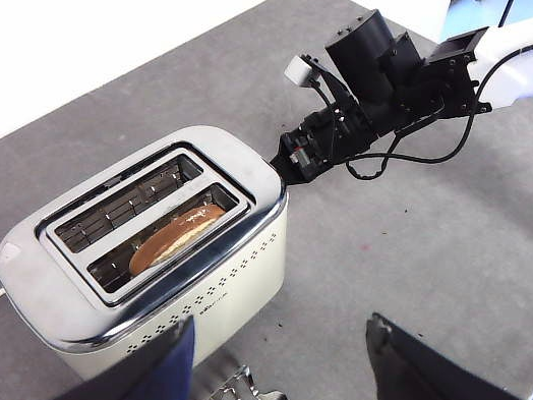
If this photo were rotated 360 degrees, which side would the toaster be on, left or right? Answer: left
Suppose a fan blew on the toaster from the side that faces the centre of the picture. Which way would it get pushed, right or left? Answer: left
